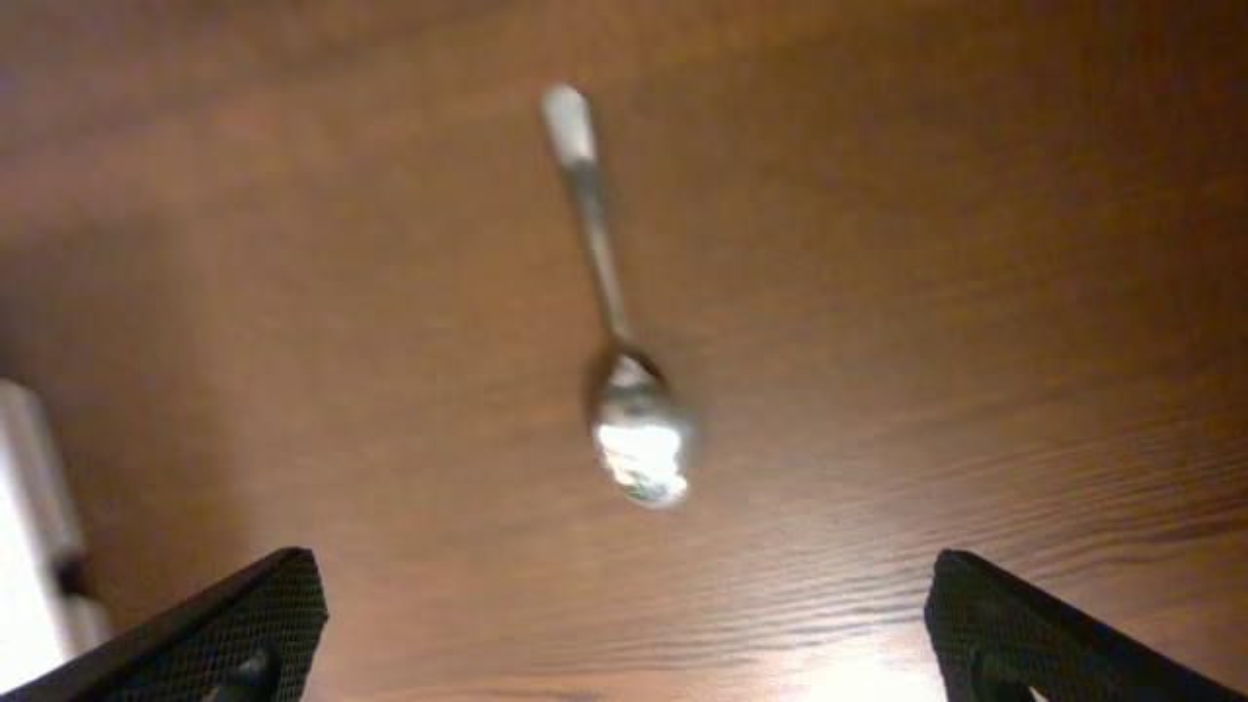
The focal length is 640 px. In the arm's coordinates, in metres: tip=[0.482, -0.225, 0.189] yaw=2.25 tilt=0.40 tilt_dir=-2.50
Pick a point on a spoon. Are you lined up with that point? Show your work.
Spoon: at (638, 420)
Going straight down, the gripper lands at: (613, 414)
Error right in the image ≈ 0.011 m
Error up in the image ≈ -0.002 m
Image right, in the arm's axes = (cos(yaw), sin(yaw)) = (cos(2.25), sin(2.25)) = (-0.628, 0.778)
Image up, in the arm's axes = (-sin(yaw), cos(yaw)) = (-0.778, -0.628)
Move = error right * image right + error up * image up = 0.011 * (-0.628, 0.778) + (-0.002) * (-0.778, -0.628) = (-0.005, 0.010) m
Target = tip + move = (0.482, -0.225) + (-0.005, 0.010) = (0.477, -0.215) m
Distance to move = sqrt((-0.005)^2 + 0.010^2) = 0.011 m
Lined up (within 0.02 m)? 0.011 < 0.02, so yes
